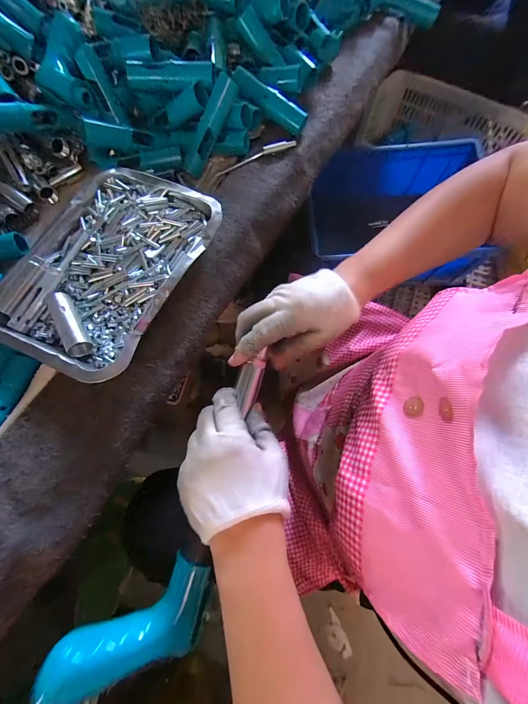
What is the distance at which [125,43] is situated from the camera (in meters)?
0.401

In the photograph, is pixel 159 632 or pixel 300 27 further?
pixel 300 27

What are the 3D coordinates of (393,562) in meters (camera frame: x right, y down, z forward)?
(0.083, 0.137, 0.176)

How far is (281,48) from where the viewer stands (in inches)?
17.24

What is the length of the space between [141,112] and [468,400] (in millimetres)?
560

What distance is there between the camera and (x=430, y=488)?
0.572 ft

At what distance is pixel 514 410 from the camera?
0.537 ft

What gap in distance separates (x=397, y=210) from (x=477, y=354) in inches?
33.53

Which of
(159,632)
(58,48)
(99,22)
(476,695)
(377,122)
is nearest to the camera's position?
(476,695)

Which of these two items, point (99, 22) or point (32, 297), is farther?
point (99, 22)

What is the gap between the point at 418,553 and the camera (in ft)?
0.545

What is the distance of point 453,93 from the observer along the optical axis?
98.5cm

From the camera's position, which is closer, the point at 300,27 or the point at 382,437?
the point at 382,437

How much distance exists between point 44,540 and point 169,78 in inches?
22.68

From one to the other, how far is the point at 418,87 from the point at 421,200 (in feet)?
3.754

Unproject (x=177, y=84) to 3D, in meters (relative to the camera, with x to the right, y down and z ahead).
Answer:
(-0.123, -0.375, 0.398)

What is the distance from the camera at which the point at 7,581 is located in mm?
221

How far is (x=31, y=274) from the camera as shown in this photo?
0.293 metres

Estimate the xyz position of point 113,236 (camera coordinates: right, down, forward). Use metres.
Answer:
(-0.178, -0.134, 0.325)

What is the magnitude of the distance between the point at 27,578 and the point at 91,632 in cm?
7.9

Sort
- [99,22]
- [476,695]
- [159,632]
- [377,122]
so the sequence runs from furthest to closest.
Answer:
[377,122] > [99,22] > [159,632] > [476,695]

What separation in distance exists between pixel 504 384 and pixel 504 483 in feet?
0.195

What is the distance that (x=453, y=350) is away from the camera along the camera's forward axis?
0.197 metres
